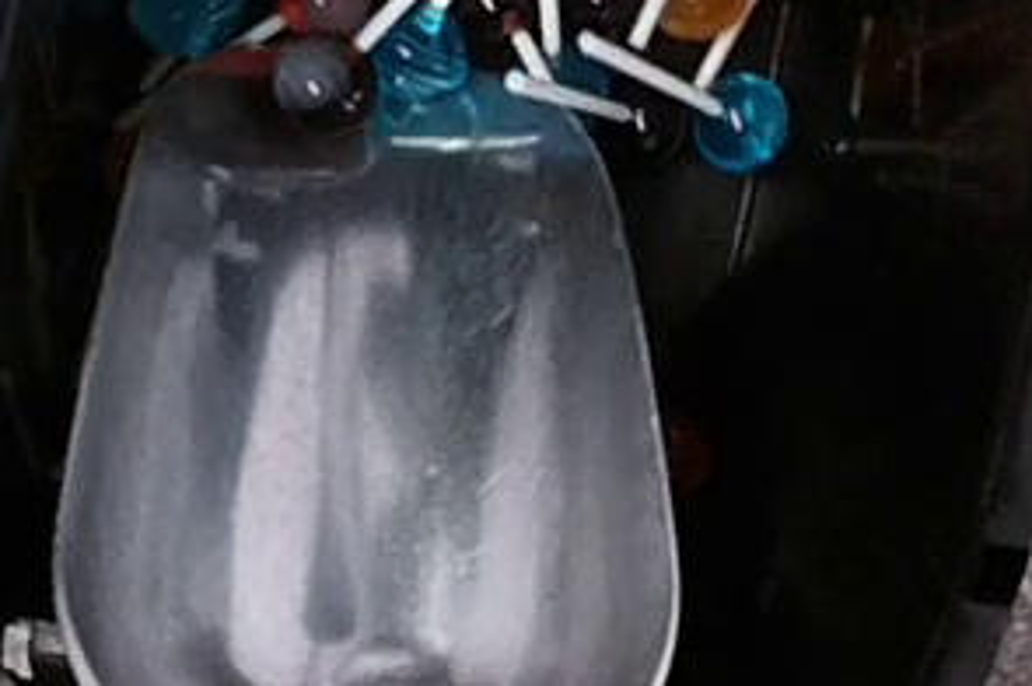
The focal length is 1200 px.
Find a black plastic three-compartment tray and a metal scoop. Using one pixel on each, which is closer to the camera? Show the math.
Black plastic three-compartment tray: pixel (869, 306), depth ≈ 14.2 cm
Metal scoop: pixel (372, 575), depth ≈ 12.1 cm
Compare the depths: 12.1 < 14.2
Closer to the camera: metal scoop
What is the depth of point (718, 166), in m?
0.174
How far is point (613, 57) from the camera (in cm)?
16.4
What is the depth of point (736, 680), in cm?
15.1
